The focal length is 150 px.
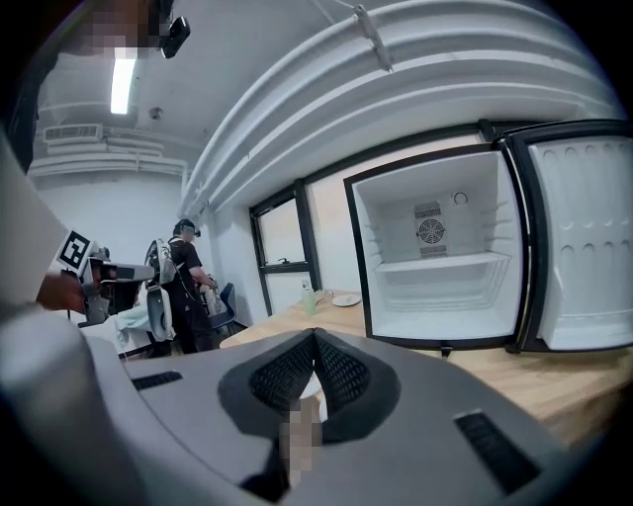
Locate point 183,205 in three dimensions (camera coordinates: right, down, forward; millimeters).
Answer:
(-1870, -712, 1637)

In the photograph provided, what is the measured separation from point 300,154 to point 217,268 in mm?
2075

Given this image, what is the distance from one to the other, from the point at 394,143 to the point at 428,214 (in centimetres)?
88.9

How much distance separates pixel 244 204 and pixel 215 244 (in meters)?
0.898

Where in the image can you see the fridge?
(435, 258)

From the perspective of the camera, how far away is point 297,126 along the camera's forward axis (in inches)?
35.73

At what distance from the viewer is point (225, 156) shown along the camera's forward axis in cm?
110.1

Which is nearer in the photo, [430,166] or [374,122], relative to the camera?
[430,166]

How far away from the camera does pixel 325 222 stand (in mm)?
1386

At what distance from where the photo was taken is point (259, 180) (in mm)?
1365

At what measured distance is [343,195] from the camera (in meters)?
1.250

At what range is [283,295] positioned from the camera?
181.4 cm

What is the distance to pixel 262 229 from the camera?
6.282 ft

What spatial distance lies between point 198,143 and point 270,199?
178.4 cm

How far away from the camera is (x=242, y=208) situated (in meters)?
1.869

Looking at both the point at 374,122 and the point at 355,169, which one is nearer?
the point at 374,122

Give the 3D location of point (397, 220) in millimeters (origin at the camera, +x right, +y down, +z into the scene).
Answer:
(291, -125, 494)

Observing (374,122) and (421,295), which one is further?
(374,122)
